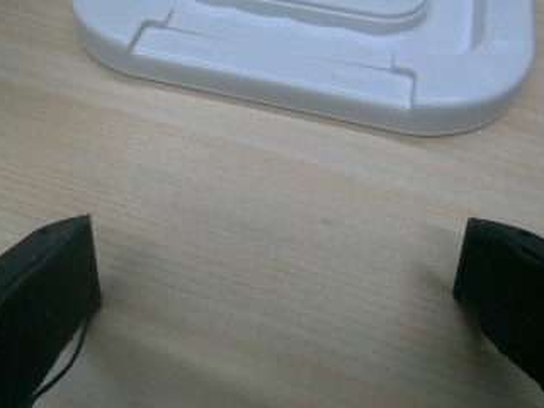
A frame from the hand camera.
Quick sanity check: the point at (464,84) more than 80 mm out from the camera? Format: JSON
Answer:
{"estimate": true}
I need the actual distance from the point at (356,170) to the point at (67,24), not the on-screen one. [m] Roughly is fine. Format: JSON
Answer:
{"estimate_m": 0.13}
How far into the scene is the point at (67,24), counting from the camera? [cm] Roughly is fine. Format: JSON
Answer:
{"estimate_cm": 14}
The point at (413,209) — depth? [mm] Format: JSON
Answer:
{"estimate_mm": 111}
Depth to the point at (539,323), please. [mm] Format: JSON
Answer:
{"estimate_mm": 68}
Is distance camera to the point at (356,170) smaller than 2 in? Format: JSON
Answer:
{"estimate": false}
